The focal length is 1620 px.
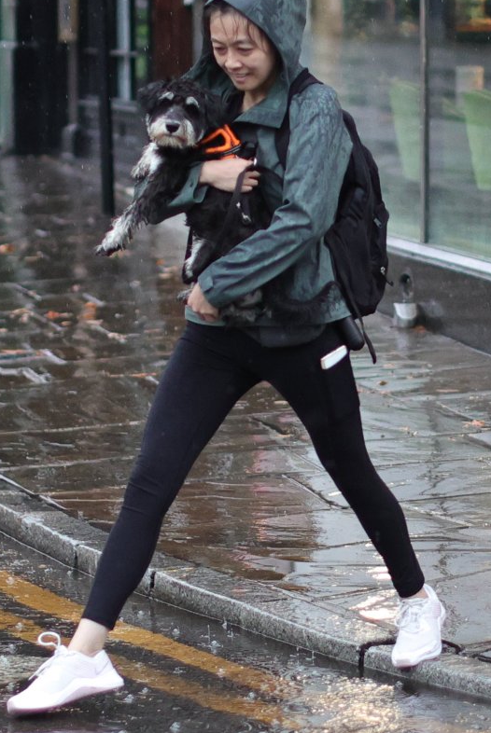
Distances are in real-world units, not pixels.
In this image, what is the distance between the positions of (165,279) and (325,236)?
7188 millimetres

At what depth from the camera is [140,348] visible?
30.5ft

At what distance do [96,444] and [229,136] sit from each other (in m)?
3.19

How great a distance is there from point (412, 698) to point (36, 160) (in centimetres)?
1540

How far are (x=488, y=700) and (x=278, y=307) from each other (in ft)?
4.06

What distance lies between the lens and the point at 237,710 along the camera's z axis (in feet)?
14.5

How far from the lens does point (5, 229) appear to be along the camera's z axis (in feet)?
45.5

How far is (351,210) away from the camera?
4354 mm

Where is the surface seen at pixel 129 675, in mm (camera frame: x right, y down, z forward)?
(-336, 894, 4694)

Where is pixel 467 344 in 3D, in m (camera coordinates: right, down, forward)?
(1.27, -0.13, 9.27)

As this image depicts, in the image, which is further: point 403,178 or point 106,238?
point 403,178

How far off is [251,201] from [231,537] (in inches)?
76.0

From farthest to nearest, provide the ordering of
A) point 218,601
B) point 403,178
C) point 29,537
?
point 403,178 → point 29,537 → point 218,601

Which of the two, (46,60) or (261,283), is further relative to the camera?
(46,60)

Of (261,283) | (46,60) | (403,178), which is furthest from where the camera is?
(46,60)

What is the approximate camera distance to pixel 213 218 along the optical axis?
4.32 m

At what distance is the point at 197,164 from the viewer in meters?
4.31

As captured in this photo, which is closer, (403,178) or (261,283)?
(261,283)

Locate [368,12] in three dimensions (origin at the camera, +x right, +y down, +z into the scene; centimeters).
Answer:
(83, -239, 1095)

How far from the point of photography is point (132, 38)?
17.1 metres

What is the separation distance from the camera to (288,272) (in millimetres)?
4308

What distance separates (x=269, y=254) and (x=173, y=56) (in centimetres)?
1194

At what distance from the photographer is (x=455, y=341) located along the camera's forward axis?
30.7ft
